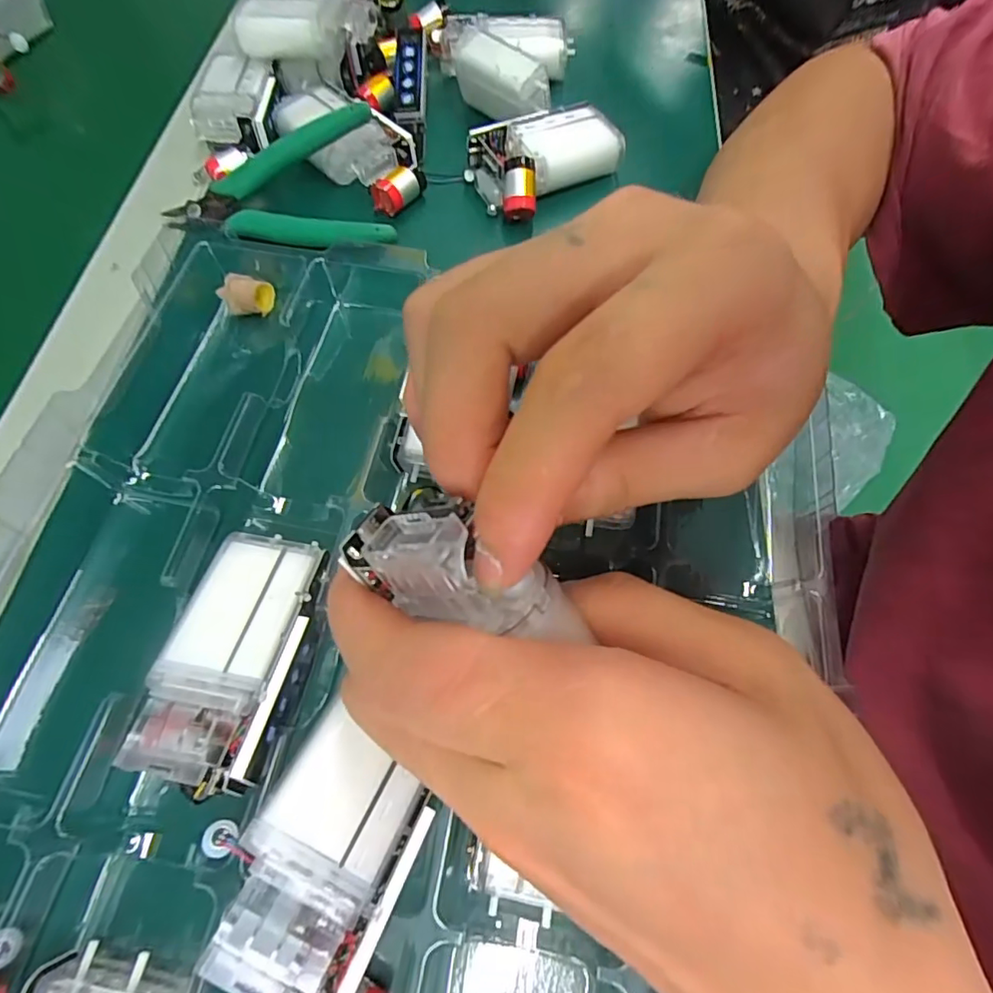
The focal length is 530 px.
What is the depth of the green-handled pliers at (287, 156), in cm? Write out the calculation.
Edge pixels: (164, 214), (396, 236)
True span across the view ≈ 12.3 cm
Span in the image = √((396 - 164)² + (236 - 214)²) = 233 px
Depth = focal length · true span / span in the image = 530 · 12.3 / 233 = 28.0 cm
